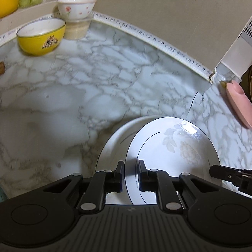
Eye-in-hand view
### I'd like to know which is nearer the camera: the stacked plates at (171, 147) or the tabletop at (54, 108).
stacked plates

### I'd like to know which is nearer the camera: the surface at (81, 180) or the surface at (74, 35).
surface at (81, 180)

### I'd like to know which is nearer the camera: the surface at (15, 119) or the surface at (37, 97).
surface at (15, 119)

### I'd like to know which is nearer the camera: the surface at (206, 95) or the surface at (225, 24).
surface at (225, 24)

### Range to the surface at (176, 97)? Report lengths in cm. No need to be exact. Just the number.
32

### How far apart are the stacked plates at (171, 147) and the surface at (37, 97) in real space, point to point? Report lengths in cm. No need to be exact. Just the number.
25

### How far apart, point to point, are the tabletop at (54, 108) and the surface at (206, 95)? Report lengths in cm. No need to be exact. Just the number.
38

